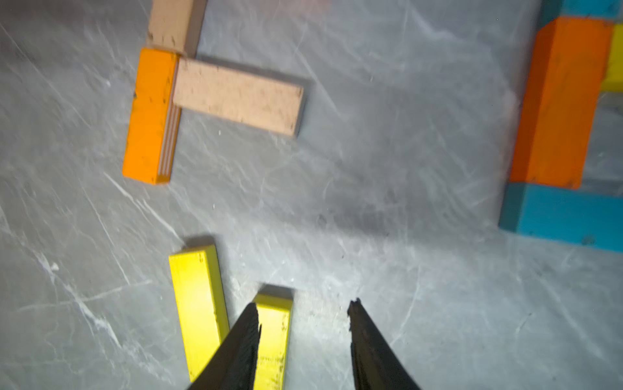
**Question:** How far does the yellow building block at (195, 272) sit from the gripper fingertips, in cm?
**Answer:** 9.9

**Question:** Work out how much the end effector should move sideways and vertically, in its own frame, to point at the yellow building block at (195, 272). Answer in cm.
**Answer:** left: 7.9, down: 3.1

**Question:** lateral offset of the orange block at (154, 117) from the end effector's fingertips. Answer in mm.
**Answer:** left: 107

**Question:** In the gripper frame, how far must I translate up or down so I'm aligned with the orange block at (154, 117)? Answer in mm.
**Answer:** up: 62

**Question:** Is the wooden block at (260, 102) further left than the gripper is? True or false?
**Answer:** True

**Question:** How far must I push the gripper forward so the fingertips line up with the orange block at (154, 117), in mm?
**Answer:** 96

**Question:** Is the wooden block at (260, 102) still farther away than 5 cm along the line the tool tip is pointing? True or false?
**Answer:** True

